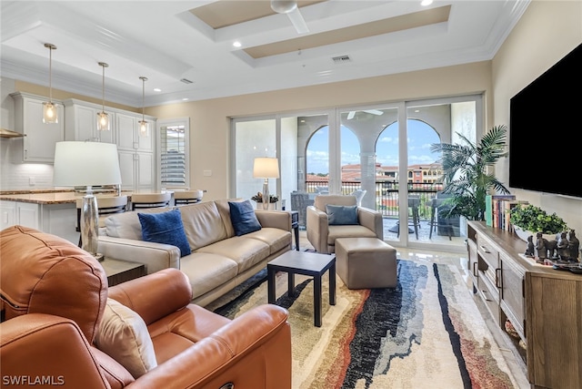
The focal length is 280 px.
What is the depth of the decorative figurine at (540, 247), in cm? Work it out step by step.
Opposite edges: (540, 232), (540, 263)
True size ≈ 17.0 cm
Apparent size = 263 - 232 = 31 px
Distance from the camera = focal length * true size / apparent size = 280 * 17.0 / 31 = 153.5 cm
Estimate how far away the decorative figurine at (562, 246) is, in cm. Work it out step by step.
Opposite edges: (562, 231), (564, 261)
True size ≈ 16.2 cm
Apparent size = sqrt((564 - 562)^2 + (261 - 231)^2) = 30 px
Distance from the camera = focal length * true size / apparent size = 280 * 16.2 / 30 = 151.2 cm
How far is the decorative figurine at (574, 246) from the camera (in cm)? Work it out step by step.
Opposite edges: (573, 229), (574, 262)
True size ≈ 17.7 cm
Apparent size = sqrt((574 - 573)^2 + (262 - 229)^2) = 33 px
Distance from the camera = focal length * true size / apparent size = 280 * 17.7 / 33 = 150.2 cm
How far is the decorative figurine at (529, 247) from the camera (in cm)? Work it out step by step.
Opposite edges: (532, 235), (528, 257)
True size ≈ 12.9 cm
Apparent size = sqrt((532 - 528)^2 + (257 - 235)^2) = 22 px
Distance from the camera = focal length * true size / apparent size = 280 * 12.9 / 22 = 164.2 cm
